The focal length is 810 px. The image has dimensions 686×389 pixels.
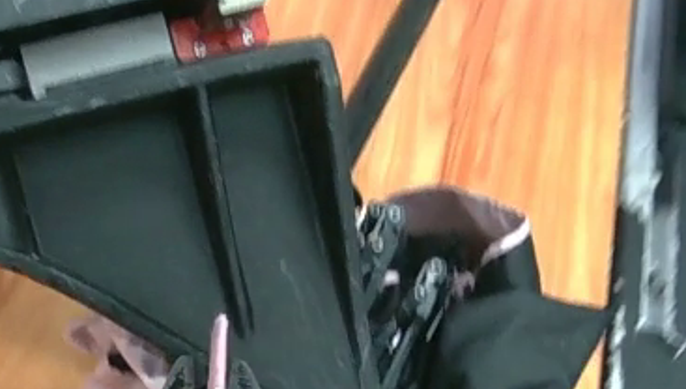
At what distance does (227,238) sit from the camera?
144 mm

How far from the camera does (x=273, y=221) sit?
0.493ft

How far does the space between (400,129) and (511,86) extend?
0.189ft

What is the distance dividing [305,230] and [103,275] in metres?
0.038

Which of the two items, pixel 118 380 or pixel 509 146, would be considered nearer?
pixel 118 380

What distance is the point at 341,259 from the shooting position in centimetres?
15.3

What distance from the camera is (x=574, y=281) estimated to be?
0.308 meters

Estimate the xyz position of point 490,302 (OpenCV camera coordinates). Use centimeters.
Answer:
(3.1, 2.3, 17.8)

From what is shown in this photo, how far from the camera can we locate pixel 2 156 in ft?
0.427

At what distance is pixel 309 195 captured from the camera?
0.152 meters

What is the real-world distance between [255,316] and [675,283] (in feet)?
0.707

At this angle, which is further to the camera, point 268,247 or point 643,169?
point 643,169

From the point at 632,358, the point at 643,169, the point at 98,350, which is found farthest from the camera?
the point at 643,169

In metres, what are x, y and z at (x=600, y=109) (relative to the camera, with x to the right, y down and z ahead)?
(0.106, -0.034, 0.363)

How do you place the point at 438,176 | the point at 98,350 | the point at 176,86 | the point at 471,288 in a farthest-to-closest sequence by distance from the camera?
the point at 438,176 > the point at 98,350 > the point at 471,288 > the point at 176,86

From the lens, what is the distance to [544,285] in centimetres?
30.5

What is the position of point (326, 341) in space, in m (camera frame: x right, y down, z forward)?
(-0.003, 0.028, 0.155)

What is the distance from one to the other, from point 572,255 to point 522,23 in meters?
0.121

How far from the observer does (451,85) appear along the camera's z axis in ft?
1.163

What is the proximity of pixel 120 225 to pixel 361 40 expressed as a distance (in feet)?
0.769

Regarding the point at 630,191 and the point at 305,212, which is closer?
the point at 305,212

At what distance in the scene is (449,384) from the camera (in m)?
0.171

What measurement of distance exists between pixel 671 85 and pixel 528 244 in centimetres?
21.7
